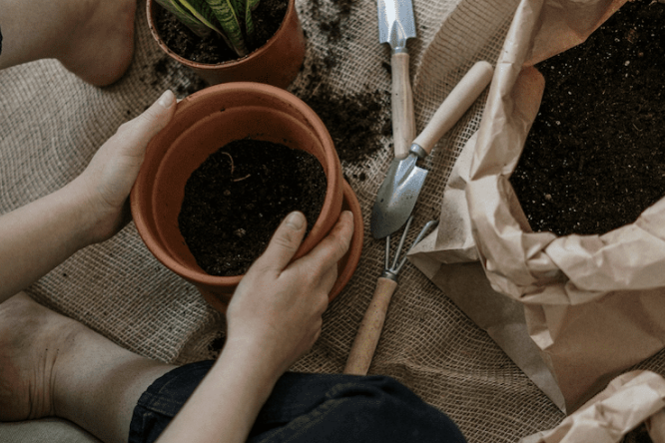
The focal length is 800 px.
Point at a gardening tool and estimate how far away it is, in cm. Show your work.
Location: (407, 167)
Edge pixels: (371, 232), (483, 61)
Span in pixels = sqrt((483 - 371)^2 + (232 - 61)^2) = 204 px
Actual span: about 20.6 cm
Distance = focal length * actual span / span in pixels = 800 * 20.6 / 204 = 80.8 cm
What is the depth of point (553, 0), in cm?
69.6
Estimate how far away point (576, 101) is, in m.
0.750
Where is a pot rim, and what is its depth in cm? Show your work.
Location: (148, 200)
Edge pixels: (152, 251), (316, 114)
Span in pixels = sqrt((316 - 152)^2 + (251 - 114)^2) = 214 px
Actual span: about 18.9 cm
Distance = focal length * actual span / span in pixels = 800 * 18.9 / 214 = 70.7 cm
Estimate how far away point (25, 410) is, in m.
0.802
